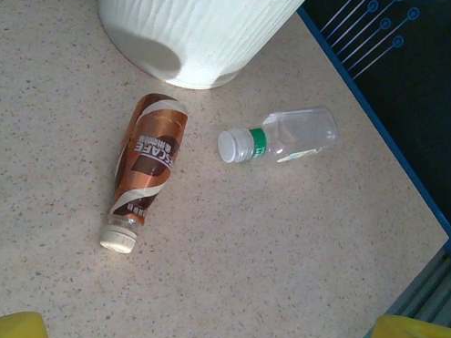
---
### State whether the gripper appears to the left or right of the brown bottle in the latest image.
right

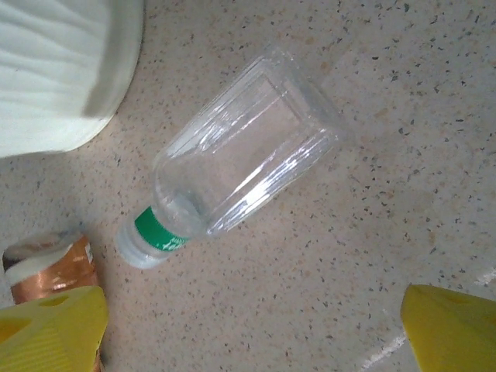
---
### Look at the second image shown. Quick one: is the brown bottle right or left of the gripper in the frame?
left

